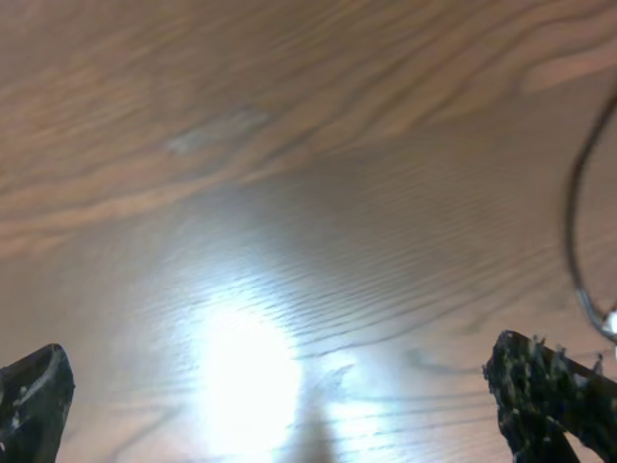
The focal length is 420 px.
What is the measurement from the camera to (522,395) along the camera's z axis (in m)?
0.087

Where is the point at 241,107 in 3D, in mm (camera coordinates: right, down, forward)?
(-52, -95, 315)

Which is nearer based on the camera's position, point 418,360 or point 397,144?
point 397,144

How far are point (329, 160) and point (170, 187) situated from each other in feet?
0.423

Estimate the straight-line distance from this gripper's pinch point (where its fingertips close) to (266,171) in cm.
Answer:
24.8

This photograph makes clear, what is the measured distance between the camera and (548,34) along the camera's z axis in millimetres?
312

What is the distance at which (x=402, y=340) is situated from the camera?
36.9cm

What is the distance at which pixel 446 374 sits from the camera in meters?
0.379

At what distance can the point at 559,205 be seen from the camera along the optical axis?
344mm

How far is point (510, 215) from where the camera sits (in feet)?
1.131

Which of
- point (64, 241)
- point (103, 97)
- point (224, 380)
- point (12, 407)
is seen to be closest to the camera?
point (12, 407)

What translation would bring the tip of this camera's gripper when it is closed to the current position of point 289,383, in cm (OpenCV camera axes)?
(-0.8, 10.3, 28.1)

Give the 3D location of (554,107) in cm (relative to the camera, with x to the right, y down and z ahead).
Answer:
(18.1, -9.2, 32.5)

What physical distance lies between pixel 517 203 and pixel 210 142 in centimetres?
24.6

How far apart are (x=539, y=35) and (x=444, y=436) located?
0.341 metres

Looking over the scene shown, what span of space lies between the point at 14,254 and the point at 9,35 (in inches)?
6.93

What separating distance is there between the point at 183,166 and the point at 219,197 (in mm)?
37

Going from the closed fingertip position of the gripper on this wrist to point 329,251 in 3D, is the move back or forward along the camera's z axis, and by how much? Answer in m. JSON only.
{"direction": "forward", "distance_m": 0.251}

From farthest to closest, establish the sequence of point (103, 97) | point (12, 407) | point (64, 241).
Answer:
1. point (64, 241)
2. point (103, 97)
3. point (12, 407)

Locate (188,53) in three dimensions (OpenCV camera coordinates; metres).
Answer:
(-0.090, -0.133, 0.303)

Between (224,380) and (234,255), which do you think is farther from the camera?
(224,380)

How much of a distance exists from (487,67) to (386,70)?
0.073 meters

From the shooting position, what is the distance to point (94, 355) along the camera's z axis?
1.188 feet

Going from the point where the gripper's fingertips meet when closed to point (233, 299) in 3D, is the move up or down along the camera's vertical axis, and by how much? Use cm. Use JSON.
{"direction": "down", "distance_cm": 2.3}

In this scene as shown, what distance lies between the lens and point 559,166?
0.337 meters

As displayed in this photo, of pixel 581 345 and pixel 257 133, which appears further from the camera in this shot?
pixel 581 345

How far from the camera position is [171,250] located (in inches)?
13.40
